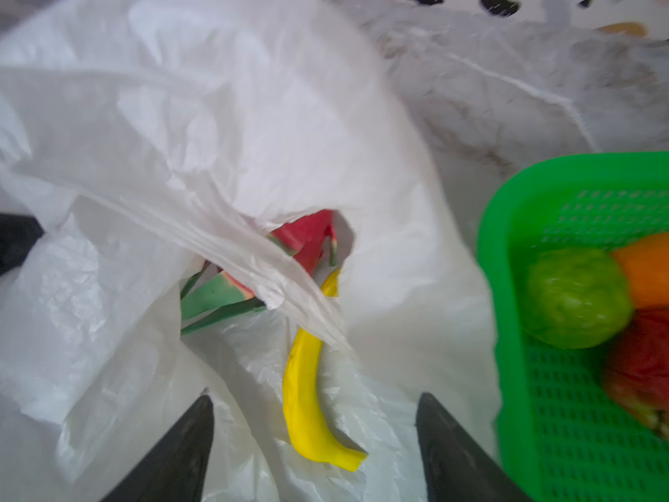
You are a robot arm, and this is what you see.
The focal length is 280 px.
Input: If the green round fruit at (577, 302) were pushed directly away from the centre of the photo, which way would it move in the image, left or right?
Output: Right.
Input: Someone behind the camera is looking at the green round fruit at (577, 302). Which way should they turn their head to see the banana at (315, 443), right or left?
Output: Left.
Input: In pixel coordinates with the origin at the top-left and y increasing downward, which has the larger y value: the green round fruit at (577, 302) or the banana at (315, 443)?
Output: The banana.
